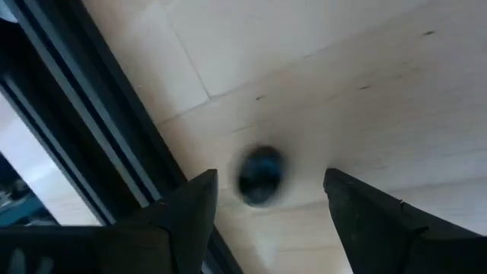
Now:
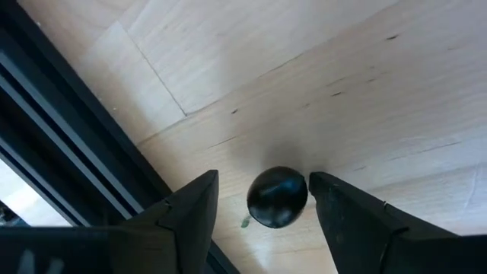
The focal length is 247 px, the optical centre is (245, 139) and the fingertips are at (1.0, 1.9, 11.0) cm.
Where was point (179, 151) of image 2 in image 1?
[197, 134]
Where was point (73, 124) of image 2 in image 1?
[101, 96]
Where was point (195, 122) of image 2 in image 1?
[218, 105]
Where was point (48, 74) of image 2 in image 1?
[84, 46]
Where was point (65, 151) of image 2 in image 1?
[90, 126]
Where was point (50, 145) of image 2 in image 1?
[74, 118]
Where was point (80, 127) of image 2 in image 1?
[106, 100]
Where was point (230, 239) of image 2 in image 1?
[235, 232]
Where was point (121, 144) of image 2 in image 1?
[142, 122]
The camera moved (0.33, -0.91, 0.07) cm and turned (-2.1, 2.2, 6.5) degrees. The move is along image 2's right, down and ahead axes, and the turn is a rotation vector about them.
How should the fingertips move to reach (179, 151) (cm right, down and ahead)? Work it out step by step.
Match in image 1: (197, 134)
Lens distortion: small
Without the rotation = (197, 134) rotated by (2.1, -2.2, -6.5) degrees = (186, 131)
Shift in y = 131 − 151 = -20 px
Pixels from centre = 131 − 139 = -8 px
Depth = (focal length × move down − pixels from centre × move ahead) / shift = (247 × (-0.91) − (-8) × 0.07) / (-20) = (-224.77 − (-0.56)) / (-20) = -224.21 / (-20) = 11.2 cm
Right of the camera = (x − centre x) × depth / focal length = (179 − 245) × 11.2 / 247 = -3.0 cm
Down from the camera = (y − centre y) × depth / focal length = (151 − 139) × 11.2 / 247 = 0.5 cm
Offset = (right, down, depth) − fingertips = (-3.0, 0.5, 11.2) − (1.0, 1.9, 11.0) = (-4.0, -1.4, 0.2) cm
Would the fingertips close on that exact spot? maybe
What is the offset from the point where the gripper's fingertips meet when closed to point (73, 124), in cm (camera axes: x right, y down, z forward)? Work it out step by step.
Match in image 1: (101, 96)
Lens distortion: small
Without the rotation = (101, 96) rotated by (2.1, -2.2, -6.5) degrees = (82, 103)
Shift in y = 103 − 124 = -21 px
Pixels from centre = 103 − 139 = -36 px
Depth = (focal length × move down − pixels from centre × move ahead) / shift = (247 × (-0.91) − (-36) × 0.07) / (-21) = (-224.77 − (-2.52)) / (-21) = -222.25 / (-21) = 10.6 cm
Right of the camera = (x − centre x) × depth / focal length = (73 − 245) × 10.6 / 247 = -7.4 cm
Down from the camera = (y − centre y) × depth / focal length = (124 − 139) × 10.6 / 247 = -0.6 cm
Offset = (right, down, depth) − fingertips = (-7.4, -0.6, 10.6) − (1.0, 1.9, 11.0) = (-8.4, -2.5, -0.4) cm
Would the fingertips close on that exact spot? no
